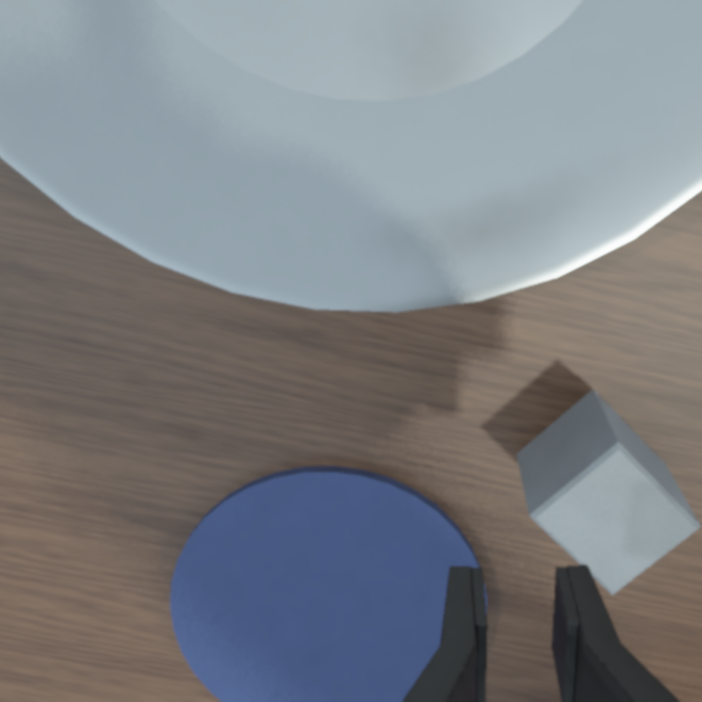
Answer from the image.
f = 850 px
Q1. What lateral offset separates the block near <603, 493> from the gripper's fingertips? (Unit: inches) Format: JSON Count left as positive.
A1. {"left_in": -1.0}

Q2. to point at pixel <556, 212> how must the gripper move in left right and up down
(Unit: inches) Format: JSON Count left and down as positive.
A2. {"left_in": -0.5, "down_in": -2.5}

Q3. Tell me which way, left or right, the TCP should go for the coaster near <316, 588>. Format: JSON
A3. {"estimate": "left"}

